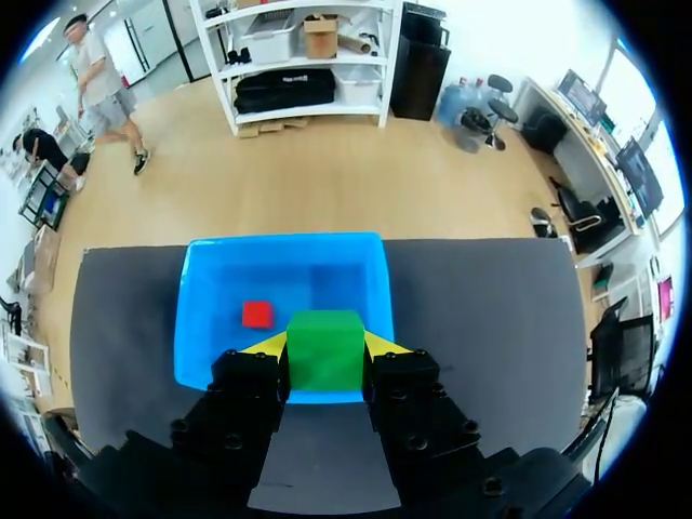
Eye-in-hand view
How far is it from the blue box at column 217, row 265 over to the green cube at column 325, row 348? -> 236 mm
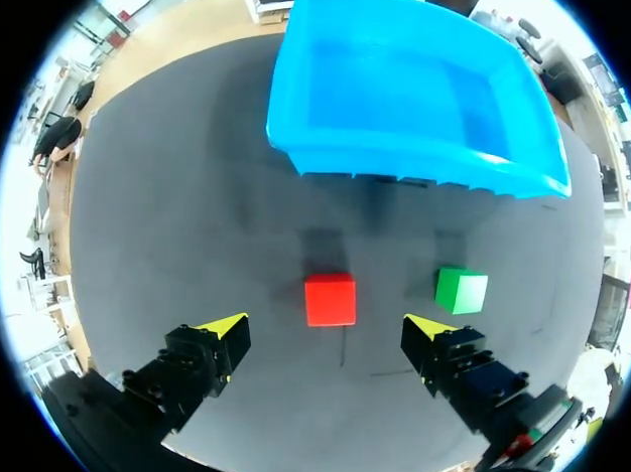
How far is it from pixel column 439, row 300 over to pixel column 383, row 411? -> 127 mm
